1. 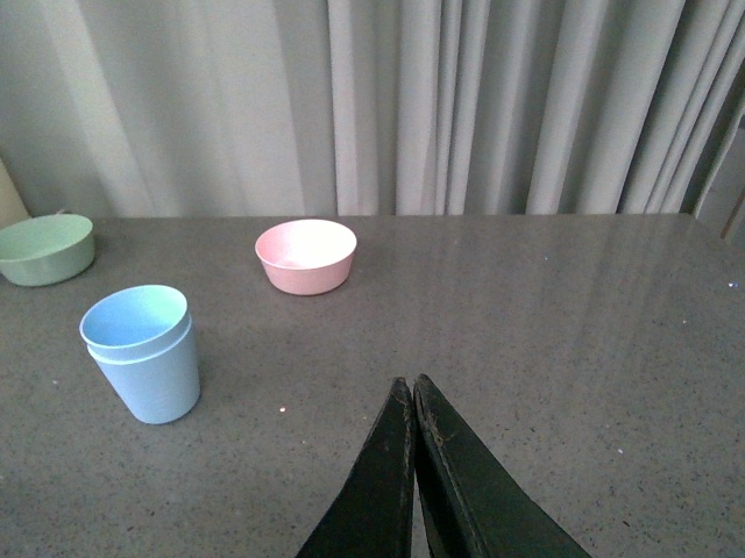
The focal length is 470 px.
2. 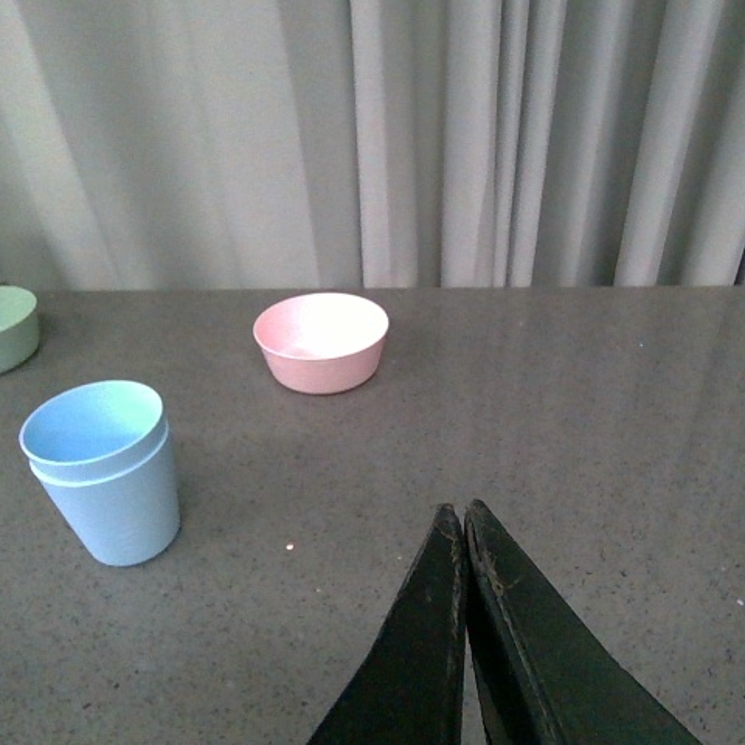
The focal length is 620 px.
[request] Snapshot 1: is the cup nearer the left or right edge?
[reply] Left
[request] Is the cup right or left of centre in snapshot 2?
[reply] Left
